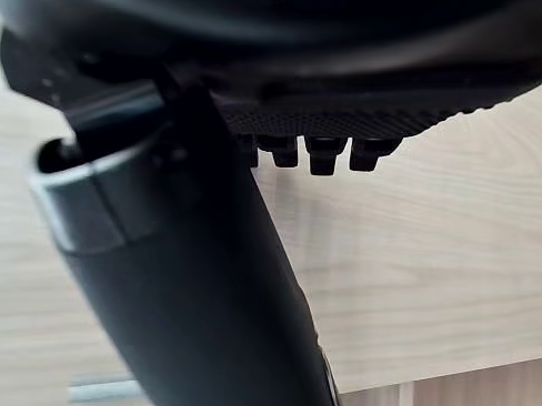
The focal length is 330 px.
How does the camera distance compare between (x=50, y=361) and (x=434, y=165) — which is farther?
(x=434, y=165)

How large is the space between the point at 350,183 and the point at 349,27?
0.200 metres

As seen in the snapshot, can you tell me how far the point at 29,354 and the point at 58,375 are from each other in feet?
0.052

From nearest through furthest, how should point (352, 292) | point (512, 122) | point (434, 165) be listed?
point (352, 292)
point (434, 165)
point (512, 122)

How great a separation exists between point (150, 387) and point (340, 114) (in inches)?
2.52

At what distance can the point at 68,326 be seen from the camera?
16.2cm

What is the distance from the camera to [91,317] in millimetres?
167

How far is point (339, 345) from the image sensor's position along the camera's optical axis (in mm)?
233

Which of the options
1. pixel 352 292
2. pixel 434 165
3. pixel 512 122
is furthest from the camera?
pixel 512 122

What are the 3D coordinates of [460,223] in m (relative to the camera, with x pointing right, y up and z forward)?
(0.171, -0.018, 0.291)

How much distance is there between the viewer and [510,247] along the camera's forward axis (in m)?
0.323

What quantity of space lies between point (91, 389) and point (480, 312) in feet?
1.012

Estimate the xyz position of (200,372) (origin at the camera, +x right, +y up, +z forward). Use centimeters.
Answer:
(-1.3, -3.1, 6.2)

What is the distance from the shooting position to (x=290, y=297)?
7.2 centimetres

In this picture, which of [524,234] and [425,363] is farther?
[524,234]

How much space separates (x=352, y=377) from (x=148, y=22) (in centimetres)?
25.4

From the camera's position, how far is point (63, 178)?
0.050 meters

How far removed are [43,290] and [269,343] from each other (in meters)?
0.135

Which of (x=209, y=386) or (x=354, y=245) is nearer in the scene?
(x=209, y=386)

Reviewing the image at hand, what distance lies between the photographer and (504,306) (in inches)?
12.36

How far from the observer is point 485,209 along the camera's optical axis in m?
0.306

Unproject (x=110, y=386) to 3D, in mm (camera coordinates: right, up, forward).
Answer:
(-76, -88, 167)

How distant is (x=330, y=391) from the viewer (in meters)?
0.084
